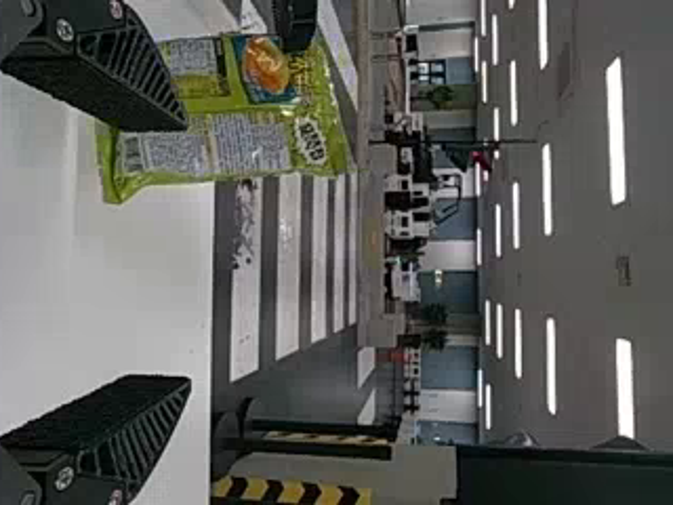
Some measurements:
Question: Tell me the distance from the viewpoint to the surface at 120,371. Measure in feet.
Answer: ~1.7 ft.

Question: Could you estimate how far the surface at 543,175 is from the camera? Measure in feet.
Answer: ~20.9 ft.

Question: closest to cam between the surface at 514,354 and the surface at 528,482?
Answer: The surface at 528,482.

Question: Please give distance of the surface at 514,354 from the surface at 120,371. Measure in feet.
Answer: ~29.9 ft.

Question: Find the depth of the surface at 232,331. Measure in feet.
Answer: ~8.4 ft.

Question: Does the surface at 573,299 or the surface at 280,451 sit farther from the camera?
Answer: The surface at 573,299.

